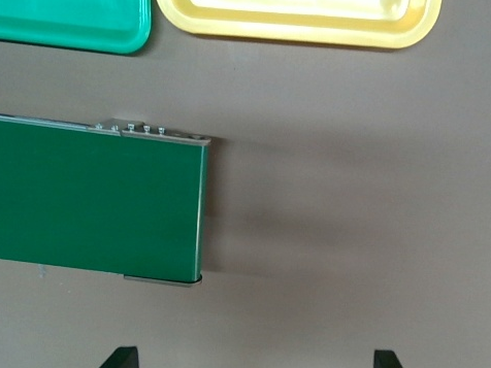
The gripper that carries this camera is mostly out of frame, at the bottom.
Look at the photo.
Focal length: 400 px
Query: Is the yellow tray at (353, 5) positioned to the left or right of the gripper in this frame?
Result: right
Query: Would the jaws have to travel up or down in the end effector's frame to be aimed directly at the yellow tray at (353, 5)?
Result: up
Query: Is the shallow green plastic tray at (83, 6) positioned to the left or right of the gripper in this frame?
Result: left
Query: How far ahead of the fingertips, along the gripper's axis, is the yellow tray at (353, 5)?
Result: about 0.256 m
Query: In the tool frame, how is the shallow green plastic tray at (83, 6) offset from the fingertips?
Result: left: 0.190 m, up: 0.239 m and forward: 0.263 m
